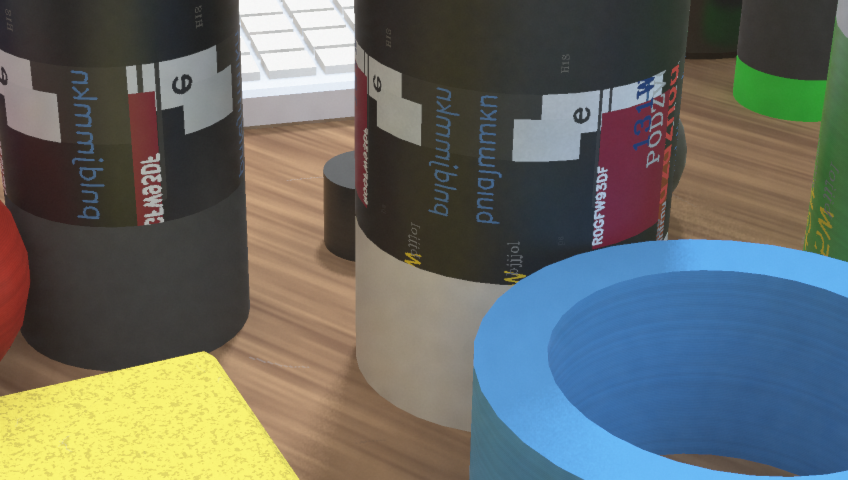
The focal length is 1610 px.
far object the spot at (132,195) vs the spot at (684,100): the spot at (684,100)
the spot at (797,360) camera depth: 14 in
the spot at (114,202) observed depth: 15 in
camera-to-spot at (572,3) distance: 13 in
